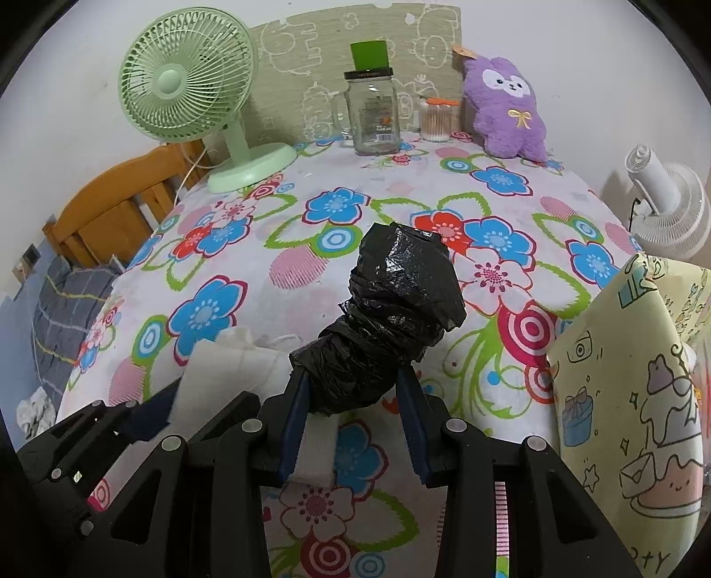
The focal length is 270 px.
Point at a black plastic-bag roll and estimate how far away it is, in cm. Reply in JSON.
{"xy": [403, 286], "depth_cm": 10.9}
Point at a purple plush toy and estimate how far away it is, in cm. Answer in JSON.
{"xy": [507, 119], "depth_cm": 30.1}
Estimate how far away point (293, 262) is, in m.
0.24
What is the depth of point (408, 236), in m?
0.11
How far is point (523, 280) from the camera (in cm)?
18.8
